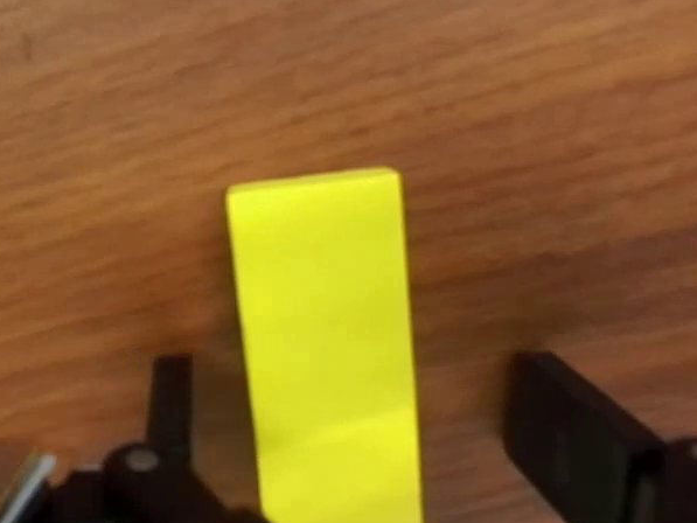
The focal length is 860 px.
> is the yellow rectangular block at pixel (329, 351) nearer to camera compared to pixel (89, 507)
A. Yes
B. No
B
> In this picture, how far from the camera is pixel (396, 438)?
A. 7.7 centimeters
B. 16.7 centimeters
B
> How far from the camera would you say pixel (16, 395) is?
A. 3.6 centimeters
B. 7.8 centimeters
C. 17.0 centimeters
C
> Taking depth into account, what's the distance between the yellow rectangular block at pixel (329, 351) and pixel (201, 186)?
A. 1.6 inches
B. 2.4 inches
A
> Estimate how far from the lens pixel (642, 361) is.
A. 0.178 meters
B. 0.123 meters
A
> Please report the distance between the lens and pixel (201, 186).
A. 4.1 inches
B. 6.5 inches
B
